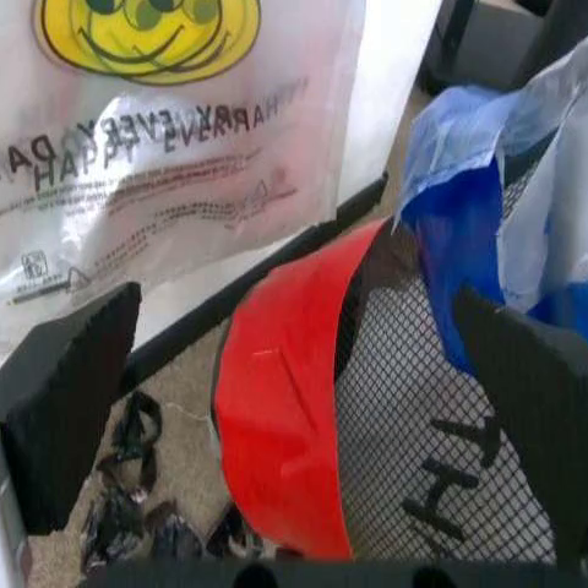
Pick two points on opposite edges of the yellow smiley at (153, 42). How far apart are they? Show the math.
Actual size ≈ 13.1 cm
Edges: (42, 42), (254, 42)
Size in pixels = 254 − 42 = 212 px
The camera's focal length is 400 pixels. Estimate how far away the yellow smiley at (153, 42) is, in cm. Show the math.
Distance = focal length × actual size / size in pixels = 400 × 13.1 / 212 = 24.7 cm
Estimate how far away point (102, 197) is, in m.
0.28
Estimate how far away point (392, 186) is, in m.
0.82
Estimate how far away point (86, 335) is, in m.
0.09
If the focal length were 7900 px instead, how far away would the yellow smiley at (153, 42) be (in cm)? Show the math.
Distance = focal length × actual size / size in pixels = 7900 × 13.1 / 212 = 488.2 cm
